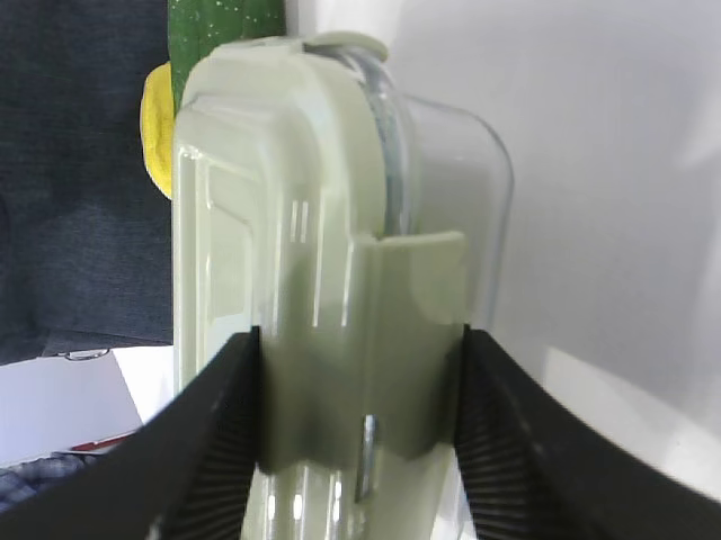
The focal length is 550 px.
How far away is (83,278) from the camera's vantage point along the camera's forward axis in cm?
33.0

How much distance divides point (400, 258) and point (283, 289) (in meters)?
0.021

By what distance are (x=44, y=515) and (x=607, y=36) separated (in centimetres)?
12.2

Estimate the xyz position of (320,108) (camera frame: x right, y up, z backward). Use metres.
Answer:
(-0.007, 0.023, -0.092)

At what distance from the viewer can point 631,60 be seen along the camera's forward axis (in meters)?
0.109

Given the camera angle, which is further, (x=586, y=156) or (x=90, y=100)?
(x=90, y=100)

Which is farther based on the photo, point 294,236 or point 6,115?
point 6,115

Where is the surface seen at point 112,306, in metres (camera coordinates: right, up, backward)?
(-0.156, -0.035, -0.346)

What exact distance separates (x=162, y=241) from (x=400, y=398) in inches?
11.37

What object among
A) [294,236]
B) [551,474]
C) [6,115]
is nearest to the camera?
[551,474]

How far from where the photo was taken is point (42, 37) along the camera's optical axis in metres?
0.296

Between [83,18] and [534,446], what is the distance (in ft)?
1.094

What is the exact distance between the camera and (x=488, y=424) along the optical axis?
0.090 metres

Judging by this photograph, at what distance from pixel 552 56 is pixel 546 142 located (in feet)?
0.061

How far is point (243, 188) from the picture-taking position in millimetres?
109

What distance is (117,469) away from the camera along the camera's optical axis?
7.0 centimetres

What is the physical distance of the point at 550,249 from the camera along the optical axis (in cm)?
12.8

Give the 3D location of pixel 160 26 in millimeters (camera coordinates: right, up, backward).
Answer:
(-120, 132, -330)

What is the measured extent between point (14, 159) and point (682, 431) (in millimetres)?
319

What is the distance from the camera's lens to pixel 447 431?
10.8 cm

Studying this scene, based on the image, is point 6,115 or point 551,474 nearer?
point 551,474

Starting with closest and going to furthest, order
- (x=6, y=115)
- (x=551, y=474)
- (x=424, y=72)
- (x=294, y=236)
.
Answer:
(x=551, y=474)
(x=294, y=236)
(x=424, y=72)
(x=6, y=115)

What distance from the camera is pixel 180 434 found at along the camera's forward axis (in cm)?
7.8
